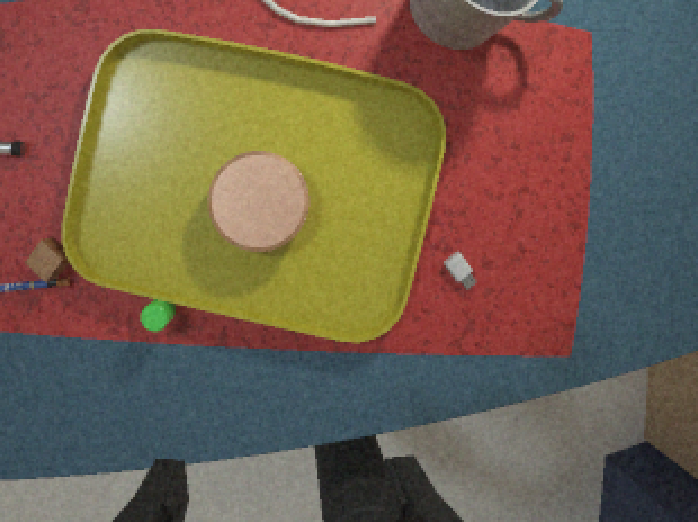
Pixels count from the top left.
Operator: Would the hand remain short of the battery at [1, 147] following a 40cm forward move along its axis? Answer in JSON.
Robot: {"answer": false}
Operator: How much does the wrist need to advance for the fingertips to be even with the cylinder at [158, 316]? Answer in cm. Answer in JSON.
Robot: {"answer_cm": 28.1}
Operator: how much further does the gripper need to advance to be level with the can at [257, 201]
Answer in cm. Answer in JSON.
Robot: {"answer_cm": 28.7}
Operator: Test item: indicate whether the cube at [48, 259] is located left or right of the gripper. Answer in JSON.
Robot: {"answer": "left"}
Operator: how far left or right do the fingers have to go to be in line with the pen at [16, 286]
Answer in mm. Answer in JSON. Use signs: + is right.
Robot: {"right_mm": -261}
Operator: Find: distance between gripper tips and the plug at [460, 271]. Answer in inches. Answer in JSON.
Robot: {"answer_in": 13.9}
